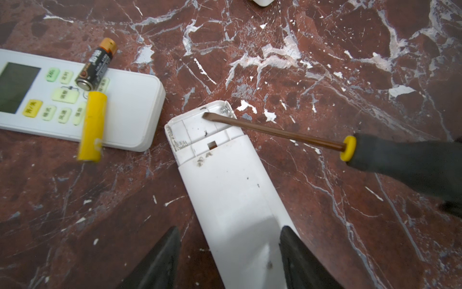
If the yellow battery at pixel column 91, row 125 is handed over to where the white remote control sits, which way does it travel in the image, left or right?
right
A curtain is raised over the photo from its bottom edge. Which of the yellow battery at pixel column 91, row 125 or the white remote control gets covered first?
the white remote control
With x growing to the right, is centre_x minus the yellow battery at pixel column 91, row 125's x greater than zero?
yes
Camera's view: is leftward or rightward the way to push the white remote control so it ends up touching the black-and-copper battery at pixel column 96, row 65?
leftward
